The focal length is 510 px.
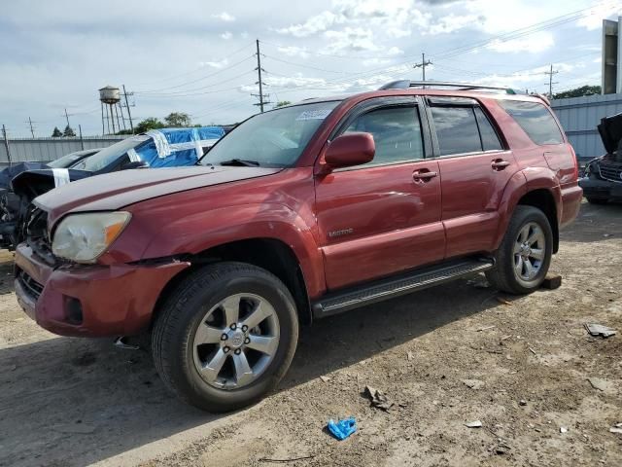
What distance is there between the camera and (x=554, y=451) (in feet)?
8.18

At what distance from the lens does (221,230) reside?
281cm

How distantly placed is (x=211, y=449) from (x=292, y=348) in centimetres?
75

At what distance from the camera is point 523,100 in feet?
16.1

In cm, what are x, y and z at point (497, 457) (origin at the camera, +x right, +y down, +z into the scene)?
(90, 108, 247)

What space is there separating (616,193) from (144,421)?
9.30 meters

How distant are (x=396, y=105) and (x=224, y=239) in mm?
1798

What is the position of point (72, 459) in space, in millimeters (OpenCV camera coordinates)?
(-1208, 1144, 2604)

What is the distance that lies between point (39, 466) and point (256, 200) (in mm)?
1744

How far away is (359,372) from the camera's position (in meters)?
3.43

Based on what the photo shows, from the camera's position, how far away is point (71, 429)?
2.88 m

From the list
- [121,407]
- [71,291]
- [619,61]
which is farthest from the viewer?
[619,61]

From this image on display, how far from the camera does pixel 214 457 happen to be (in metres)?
2.58

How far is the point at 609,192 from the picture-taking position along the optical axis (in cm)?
947

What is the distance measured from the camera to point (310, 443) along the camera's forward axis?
2.67 meters

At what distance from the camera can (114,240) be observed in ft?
8.63

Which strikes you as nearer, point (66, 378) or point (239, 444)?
point (239, 444)

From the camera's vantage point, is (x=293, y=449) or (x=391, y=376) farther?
(x=391, y=376)

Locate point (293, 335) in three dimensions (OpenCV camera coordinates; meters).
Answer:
(-0.10, 0.62, 3.13)

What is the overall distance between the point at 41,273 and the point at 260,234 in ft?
4.08

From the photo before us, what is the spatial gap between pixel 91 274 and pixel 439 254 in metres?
2.47

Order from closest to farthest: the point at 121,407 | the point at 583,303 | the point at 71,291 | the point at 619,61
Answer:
the point at 71,291 < the point at 121,407 < the point at 583,303 < the point at 619,61
